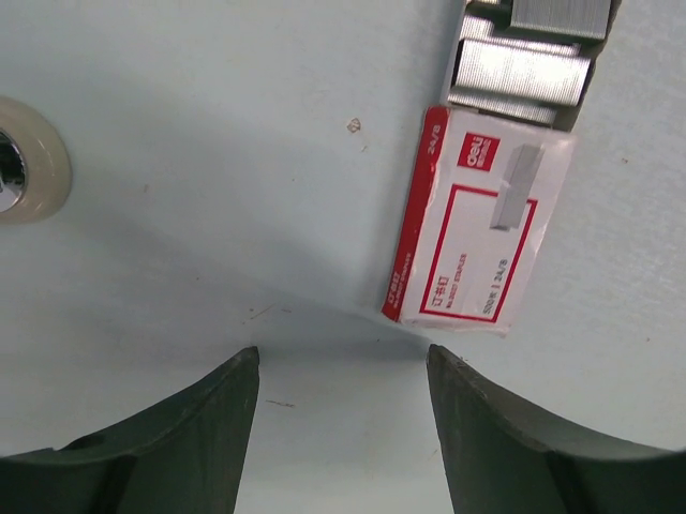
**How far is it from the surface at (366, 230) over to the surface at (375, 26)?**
It's about 5.9 cm.

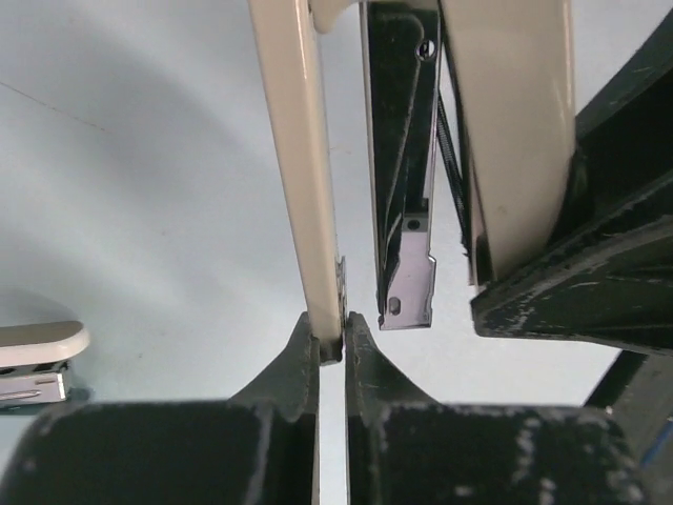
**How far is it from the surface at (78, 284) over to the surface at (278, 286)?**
It's about 9.7 cm.

